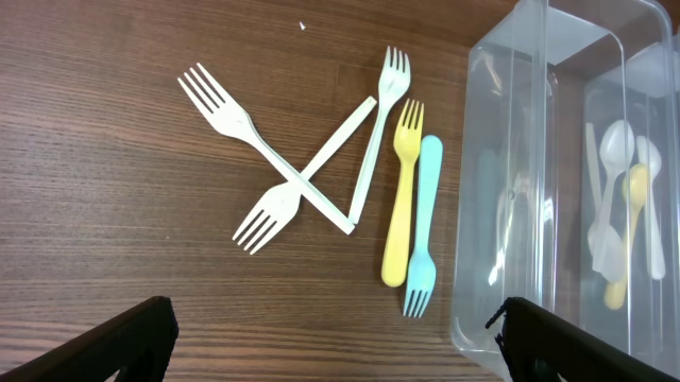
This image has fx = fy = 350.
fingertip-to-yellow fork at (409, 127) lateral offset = right 6.2 centimeters
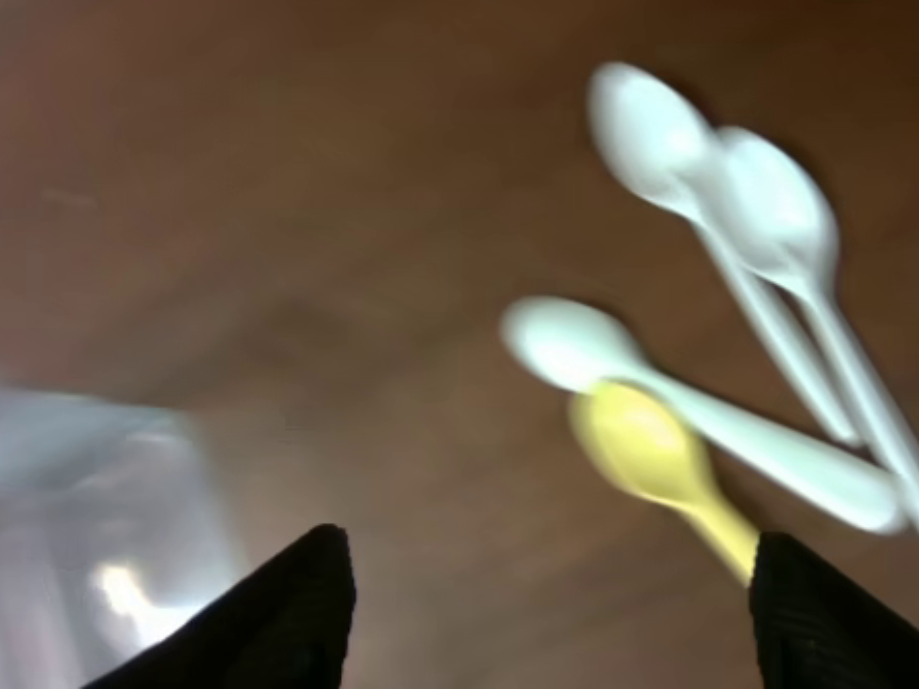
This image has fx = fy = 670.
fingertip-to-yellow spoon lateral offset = right 3.6 centimeters
